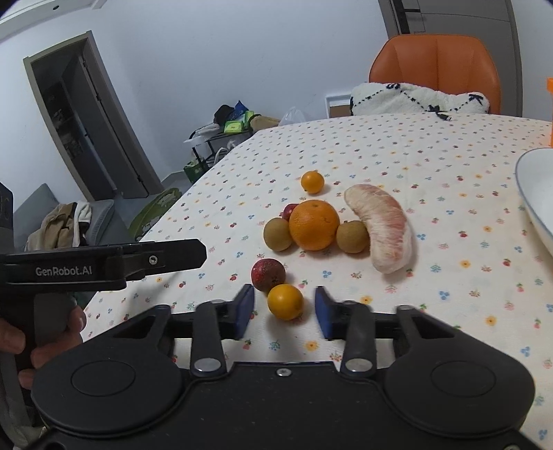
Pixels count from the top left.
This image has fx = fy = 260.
Prompt: Give the pixel coordinates of a small orange. If it isn't there, say "NOT_FOUND".
Response: 286,301

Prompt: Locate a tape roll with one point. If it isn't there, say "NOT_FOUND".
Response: NOT_FOUND

